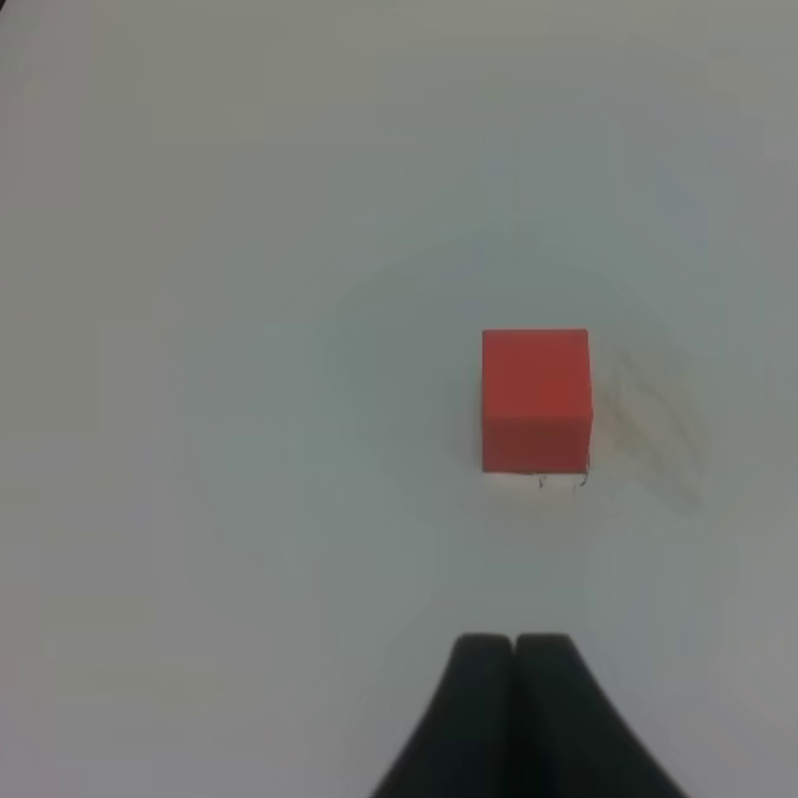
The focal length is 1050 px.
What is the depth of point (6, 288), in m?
0.442
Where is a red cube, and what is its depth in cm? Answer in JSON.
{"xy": [538, 394], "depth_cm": 37.0}
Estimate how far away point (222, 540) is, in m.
0.382
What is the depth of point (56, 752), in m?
0.341
